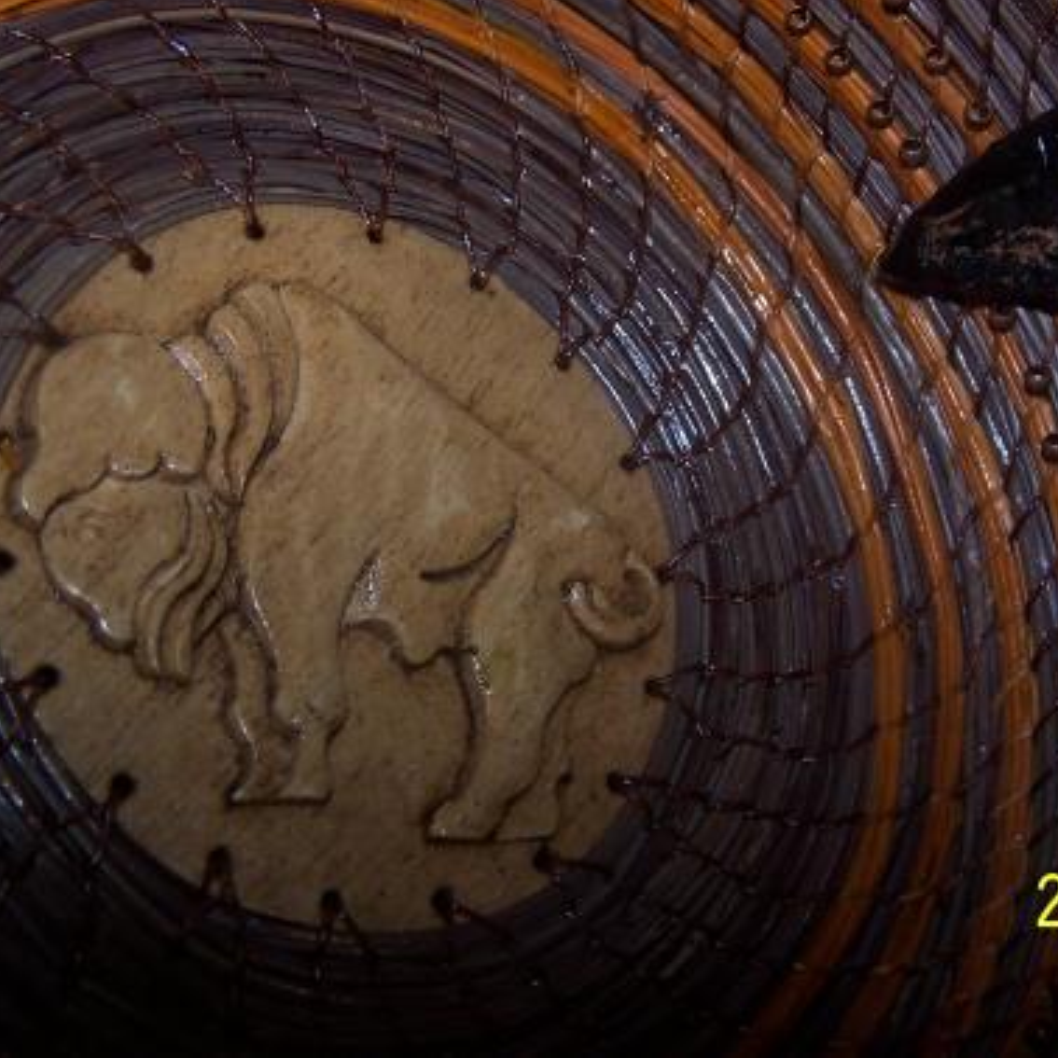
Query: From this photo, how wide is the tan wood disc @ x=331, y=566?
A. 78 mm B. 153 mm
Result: A
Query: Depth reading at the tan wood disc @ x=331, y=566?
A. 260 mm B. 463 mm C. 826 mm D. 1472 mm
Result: A
